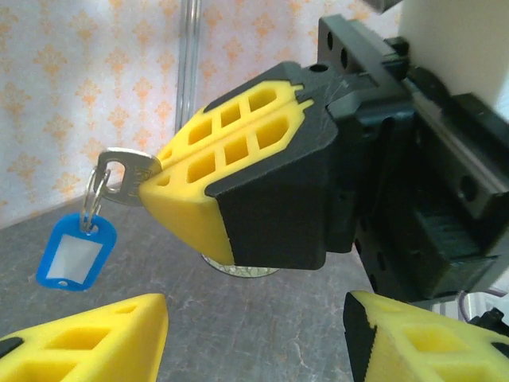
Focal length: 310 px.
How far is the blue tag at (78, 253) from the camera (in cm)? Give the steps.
True size ≈ 2.0 cm
Opposite edges: (48, 242), (103, 263)
Apparent size = √((103 − 48)² + (263 − 242)²) = 59 px
Distance from the camera = focal length × true size ÷ apparent size = 310 × 2.0 ÷ 59 = 10.5 cm
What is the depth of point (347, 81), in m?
0.090
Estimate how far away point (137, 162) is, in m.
0.103
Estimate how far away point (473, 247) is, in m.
0.074
